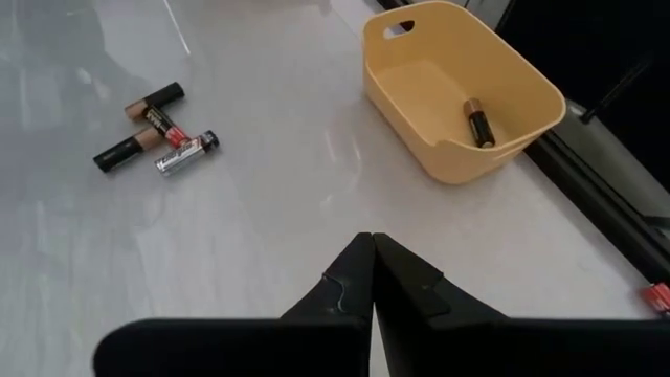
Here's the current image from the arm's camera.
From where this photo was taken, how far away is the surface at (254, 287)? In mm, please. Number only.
219
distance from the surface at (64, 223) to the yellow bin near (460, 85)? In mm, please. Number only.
339
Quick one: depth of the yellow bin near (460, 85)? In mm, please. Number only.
318
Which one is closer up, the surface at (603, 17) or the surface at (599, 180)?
surface at (599, 180)
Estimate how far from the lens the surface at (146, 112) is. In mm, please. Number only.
278
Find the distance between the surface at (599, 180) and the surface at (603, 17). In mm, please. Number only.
1313
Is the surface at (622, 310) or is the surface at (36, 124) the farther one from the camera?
surface at (36, 124)
